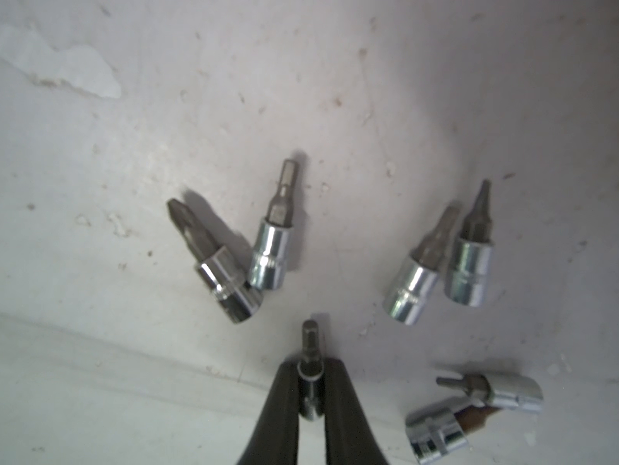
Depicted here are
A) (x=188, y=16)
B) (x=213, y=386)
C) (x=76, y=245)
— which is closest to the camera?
(x=188, y=16)

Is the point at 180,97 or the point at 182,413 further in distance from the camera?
the point at 182,413

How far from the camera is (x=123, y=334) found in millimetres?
92

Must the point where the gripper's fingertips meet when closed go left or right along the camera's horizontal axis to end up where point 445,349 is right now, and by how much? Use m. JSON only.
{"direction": "right", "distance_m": 0.049}

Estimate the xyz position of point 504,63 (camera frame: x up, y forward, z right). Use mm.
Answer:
(39, 63, 48)

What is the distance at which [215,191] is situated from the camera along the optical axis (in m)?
0.07

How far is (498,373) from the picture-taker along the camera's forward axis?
9.7 cm

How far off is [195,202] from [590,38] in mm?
108

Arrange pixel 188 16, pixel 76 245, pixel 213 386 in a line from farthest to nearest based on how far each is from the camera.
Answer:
pixel 213 386, pixel 76 245, pixel 188 16

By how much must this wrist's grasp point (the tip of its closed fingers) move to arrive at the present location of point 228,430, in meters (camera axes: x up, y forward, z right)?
(-0.028, 0.013, -0.034)

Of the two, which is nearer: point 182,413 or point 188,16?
point 188,16

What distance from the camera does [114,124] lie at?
68 mm

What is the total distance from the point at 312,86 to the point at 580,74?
0.07 metres

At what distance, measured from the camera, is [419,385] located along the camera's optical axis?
0.333 ft

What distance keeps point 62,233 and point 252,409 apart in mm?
88

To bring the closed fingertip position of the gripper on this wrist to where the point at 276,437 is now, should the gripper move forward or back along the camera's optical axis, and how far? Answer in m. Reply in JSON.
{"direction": "back", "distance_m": 0.033}

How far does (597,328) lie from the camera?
0.09 m

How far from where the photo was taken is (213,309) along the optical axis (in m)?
0.09

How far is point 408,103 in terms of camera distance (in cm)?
6.7

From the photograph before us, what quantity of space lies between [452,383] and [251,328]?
0.07 metres

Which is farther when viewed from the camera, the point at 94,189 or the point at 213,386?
the point at 213,386

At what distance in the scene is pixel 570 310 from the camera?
9.0 cm

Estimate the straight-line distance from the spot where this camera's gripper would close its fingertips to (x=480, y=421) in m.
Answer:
0.07

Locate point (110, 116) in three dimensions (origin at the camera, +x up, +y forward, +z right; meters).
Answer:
(0.028, 0.067, -0.052)

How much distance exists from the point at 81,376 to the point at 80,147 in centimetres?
8.1

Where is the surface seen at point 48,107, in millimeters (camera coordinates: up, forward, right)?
(30, 66, -68)
